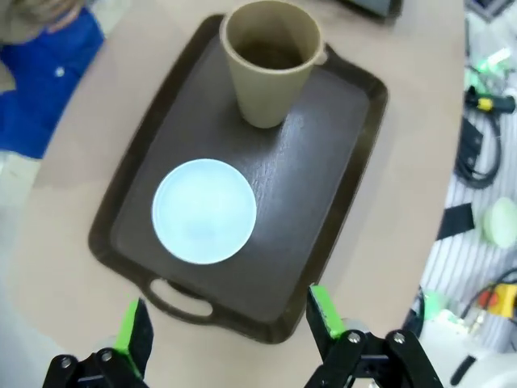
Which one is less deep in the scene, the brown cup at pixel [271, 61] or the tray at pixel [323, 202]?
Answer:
That would be the brown cup.
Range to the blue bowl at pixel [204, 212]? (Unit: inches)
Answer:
Close to 13.4 in.
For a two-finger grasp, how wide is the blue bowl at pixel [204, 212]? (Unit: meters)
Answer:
It's about 0.116 m across.
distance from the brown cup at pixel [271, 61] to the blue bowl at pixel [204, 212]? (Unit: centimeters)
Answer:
19.6 cm or so.
